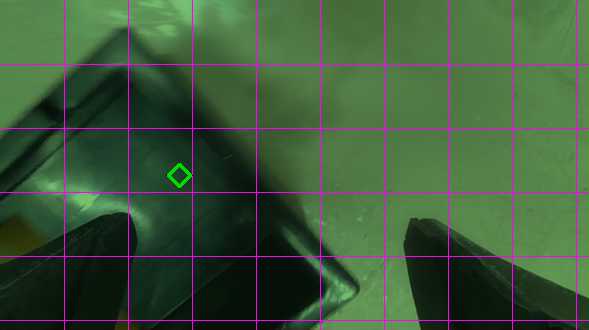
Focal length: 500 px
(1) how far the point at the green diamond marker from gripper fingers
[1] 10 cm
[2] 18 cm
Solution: 1
